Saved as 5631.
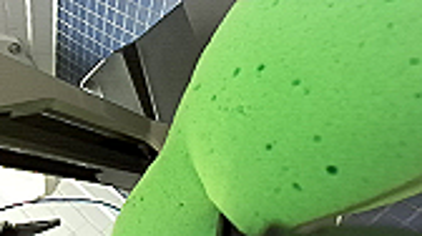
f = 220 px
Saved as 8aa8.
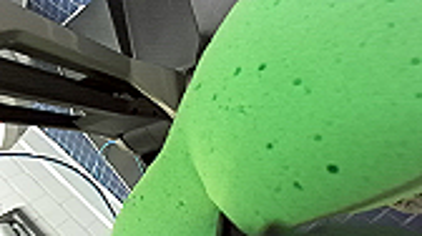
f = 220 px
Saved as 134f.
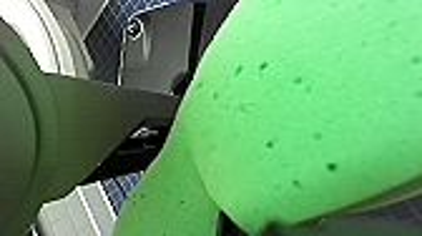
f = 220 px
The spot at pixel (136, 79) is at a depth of 0.583 m.
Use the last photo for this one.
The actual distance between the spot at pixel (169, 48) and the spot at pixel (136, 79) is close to 0.124 m.
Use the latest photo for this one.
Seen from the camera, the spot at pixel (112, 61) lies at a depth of 0.952 m.
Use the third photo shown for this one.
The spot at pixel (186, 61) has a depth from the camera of 0.507 m.
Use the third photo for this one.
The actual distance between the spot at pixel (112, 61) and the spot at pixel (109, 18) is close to 0.192 m.
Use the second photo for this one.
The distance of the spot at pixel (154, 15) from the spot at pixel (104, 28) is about 0.123 m.
